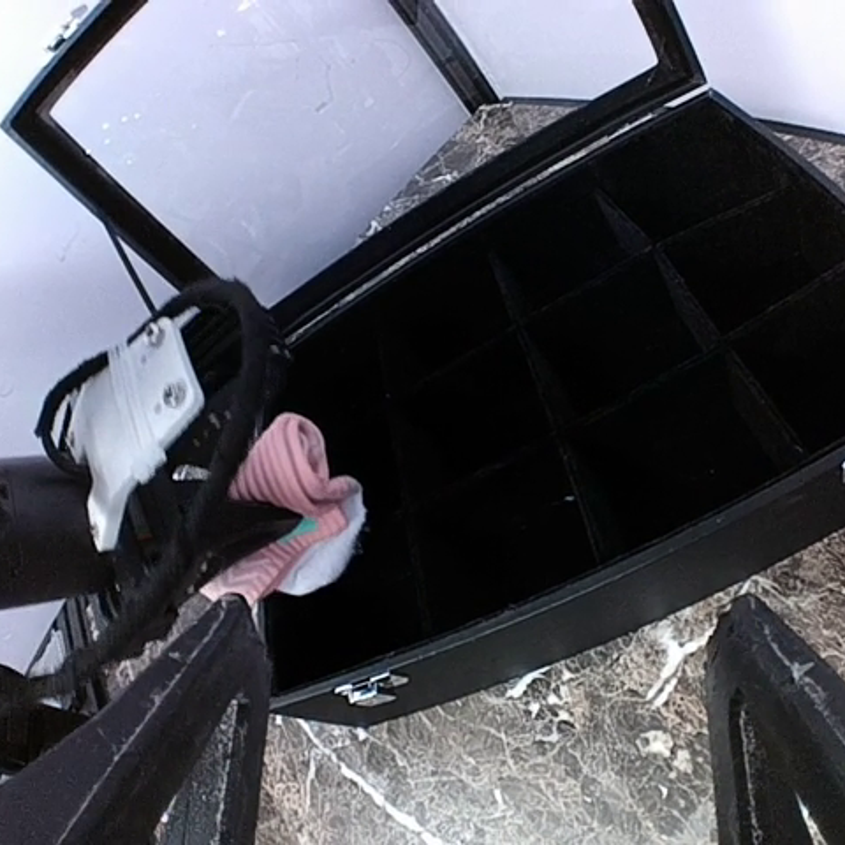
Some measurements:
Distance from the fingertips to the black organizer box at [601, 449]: 203 mm.
